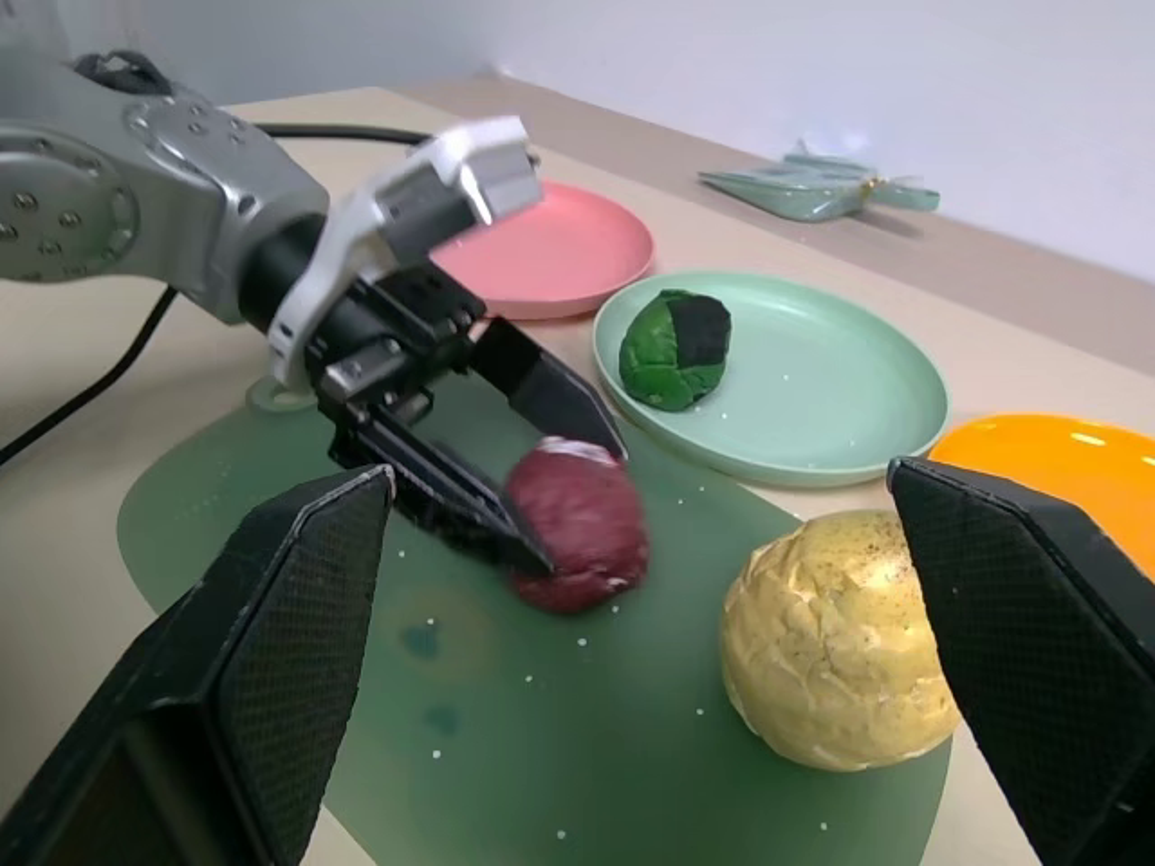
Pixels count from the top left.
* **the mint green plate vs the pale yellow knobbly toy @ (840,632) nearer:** The pale yellow knobbly toy
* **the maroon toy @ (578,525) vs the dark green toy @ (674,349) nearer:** The maroon toy
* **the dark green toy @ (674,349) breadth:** 0.053 metres
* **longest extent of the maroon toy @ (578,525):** 0.061 metres
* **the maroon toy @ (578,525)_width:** 0.043 metres
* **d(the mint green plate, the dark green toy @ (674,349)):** 0.122 metres
